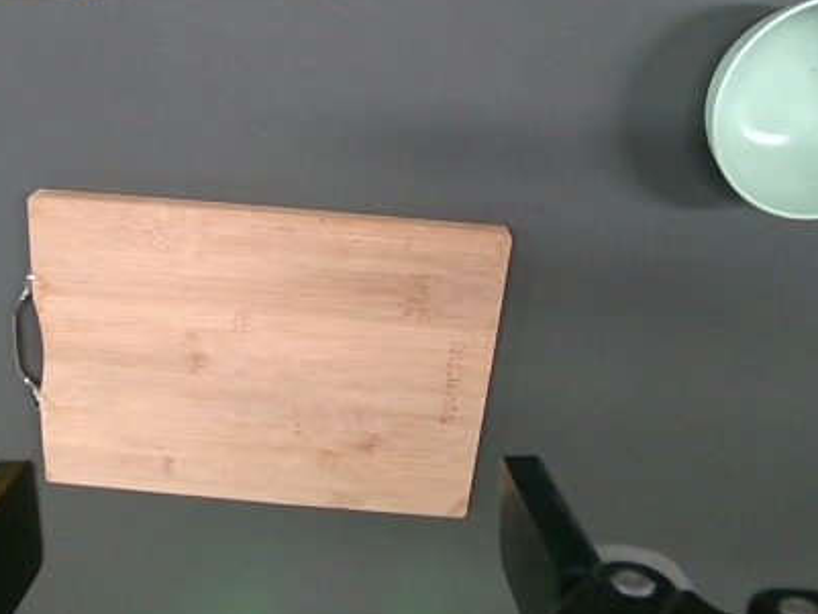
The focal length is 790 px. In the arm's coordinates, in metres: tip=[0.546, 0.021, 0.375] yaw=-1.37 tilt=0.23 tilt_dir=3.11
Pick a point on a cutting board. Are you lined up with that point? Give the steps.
Cutting board: pixel (286, 355)
Going straight down, the gripper lands at: (336, 129)
Gap right in the image: about -0.036 m
Gap up in the image: about -0.163 m
Image right, in the arm's axes = (cos(yaw), sin(yaw)) = (cos(-1.37), sin(-1.37)) = (0.199, -0.980)
Image up, in the arm's axes = (-sin(yaw), cos(yaw)) = (0.980, 0.199)
Move = gap right * image right + gap up * image up = -0.036 * (0.199, -0.980) + (-0.163) * (0.980, 0.199) = (-0.167, 0.003) m
New position = tip + move = (0.546, 0.021) + (-0.167, 0.003) = (0.379, 0.024) m
Distance to move = sqrt((-0.167)^2 + 0.003^2) = 0.167 m
Lined up (within 0.02 m)? 0.167 >= 0.02, so no
